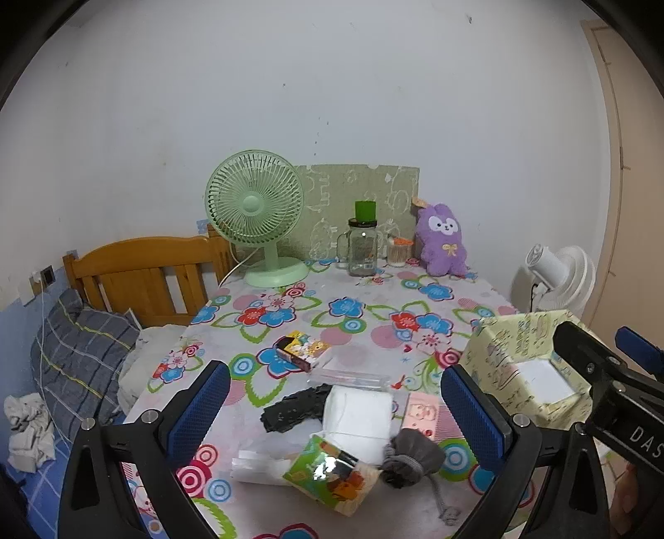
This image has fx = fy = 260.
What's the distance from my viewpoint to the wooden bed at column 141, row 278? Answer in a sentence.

Its depth is about 737 millimeters.

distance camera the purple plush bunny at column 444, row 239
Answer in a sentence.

It's roughly 626 millimeters from the lens.

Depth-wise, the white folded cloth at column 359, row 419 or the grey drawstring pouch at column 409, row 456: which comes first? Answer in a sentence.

The closer one is the grey drawstring pouch.

